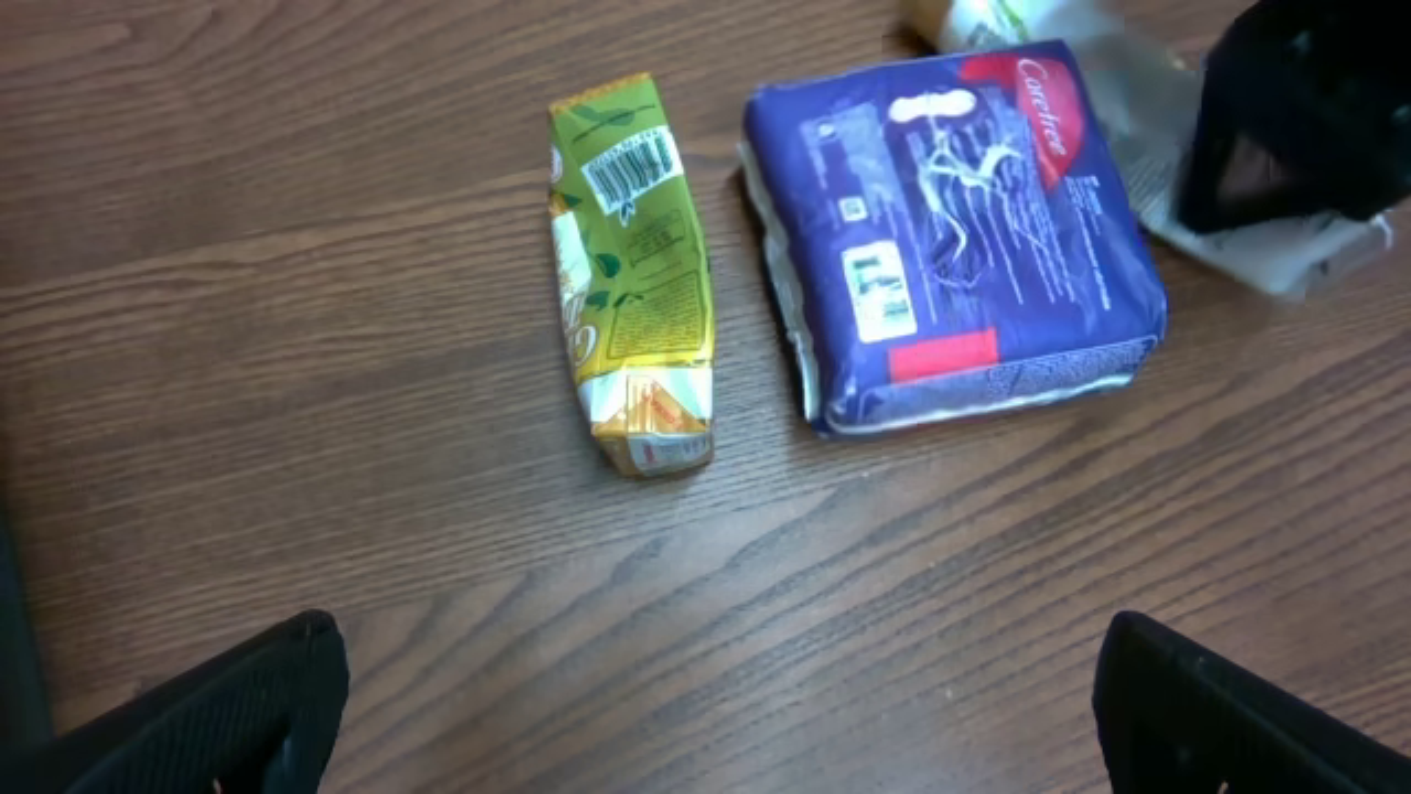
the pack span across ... 13cm
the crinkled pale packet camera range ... 28cm
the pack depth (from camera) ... 24cm
